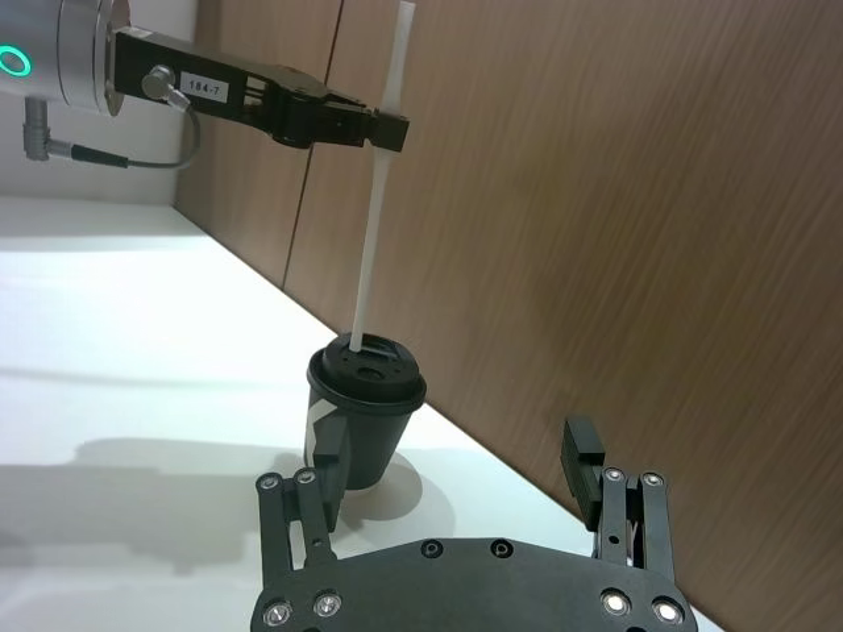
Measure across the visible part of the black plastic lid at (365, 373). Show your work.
Actual size ≈ 8.5 cm
Endpoints: (310, 363), (424, 384)
Size in the image = sqrt((424 - 310)^2 + (384 - 363)^2) = 116 px
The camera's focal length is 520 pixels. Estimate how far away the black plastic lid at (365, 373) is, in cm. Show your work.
Distance = focal length * actual size / size in the image = 520 * 8.5 / 116 = 38.1 cm
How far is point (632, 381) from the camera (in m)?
0.418
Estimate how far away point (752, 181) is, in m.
0.348
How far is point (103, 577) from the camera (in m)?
0.292
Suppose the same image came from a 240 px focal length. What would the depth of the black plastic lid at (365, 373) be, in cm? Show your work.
Distance = focal length * actual size / size in the image = 240 * 8.5 / 116 = 17.6 cm
